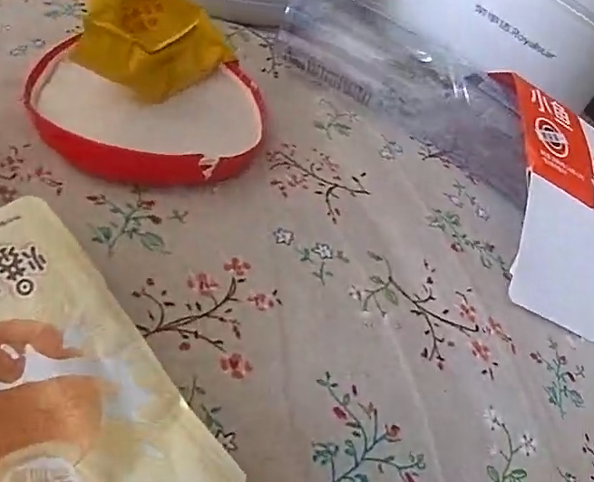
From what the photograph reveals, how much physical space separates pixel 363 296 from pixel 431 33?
9.51 inches

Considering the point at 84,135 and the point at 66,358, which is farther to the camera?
the point at 84,135

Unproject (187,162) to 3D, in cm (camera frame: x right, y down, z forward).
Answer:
(-4.4, -3.3, 22.9)

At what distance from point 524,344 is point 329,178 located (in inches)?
4.95

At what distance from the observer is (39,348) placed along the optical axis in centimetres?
14.8

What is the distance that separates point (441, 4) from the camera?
1.207 feet

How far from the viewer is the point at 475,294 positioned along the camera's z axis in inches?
10.43

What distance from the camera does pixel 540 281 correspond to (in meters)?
0.270

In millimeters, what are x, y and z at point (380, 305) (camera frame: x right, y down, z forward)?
(36, 26, 237)

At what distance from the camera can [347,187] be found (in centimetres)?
28.6

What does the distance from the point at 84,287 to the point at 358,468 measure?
0.111 meters

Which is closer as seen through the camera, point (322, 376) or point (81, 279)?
point (81, 279)

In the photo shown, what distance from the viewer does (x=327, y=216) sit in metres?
0.263

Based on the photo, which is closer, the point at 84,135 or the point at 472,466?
the point at 472,466

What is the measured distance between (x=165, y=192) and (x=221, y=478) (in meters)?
0.131

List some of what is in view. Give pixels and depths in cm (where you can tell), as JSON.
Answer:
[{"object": "yellow wrapper", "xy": [150, 40]}, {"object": "red lid", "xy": [145, 126], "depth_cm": 25.4}, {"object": "clear plastic tray", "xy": [390, 58]}, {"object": "table", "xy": [453, 420], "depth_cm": 21.3}, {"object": "cream pouch", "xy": [36, 457], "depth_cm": 13.0}, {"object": "orange-and-white box", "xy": [589, 212]}]

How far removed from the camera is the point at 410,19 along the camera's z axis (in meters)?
0.392

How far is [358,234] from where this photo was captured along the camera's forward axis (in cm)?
26.3
